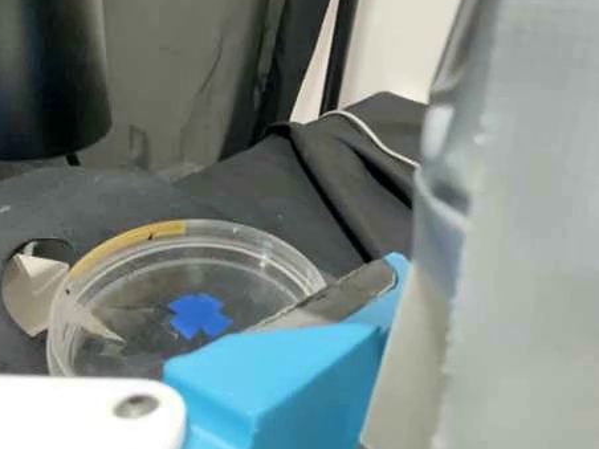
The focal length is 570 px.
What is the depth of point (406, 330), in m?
0.09
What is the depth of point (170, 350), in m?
0.21
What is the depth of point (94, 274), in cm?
21.6
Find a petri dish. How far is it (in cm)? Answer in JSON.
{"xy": [163, 289], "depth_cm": 22.9}
